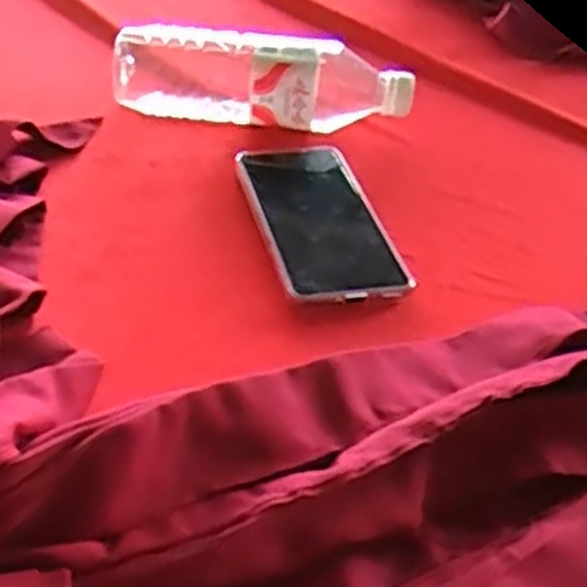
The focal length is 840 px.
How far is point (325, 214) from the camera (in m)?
0.53
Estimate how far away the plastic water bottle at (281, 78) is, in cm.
63.2
